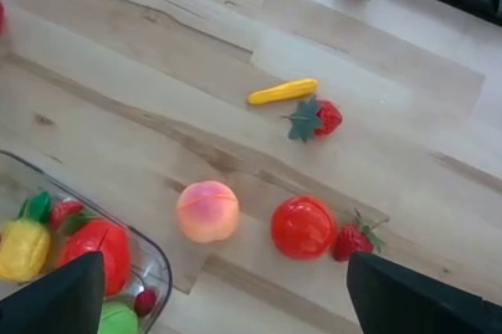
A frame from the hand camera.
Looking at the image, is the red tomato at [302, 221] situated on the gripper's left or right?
right

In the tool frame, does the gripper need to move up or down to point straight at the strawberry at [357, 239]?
down

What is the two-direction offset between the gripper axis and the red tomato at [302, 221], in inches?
right by 2.9 inches and down by 3.0 inches

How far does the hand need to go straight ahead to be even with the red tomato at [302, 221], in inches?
approx. 8.2 inches

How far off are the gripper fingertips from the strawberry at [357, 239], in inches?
approx. 10.2 inches

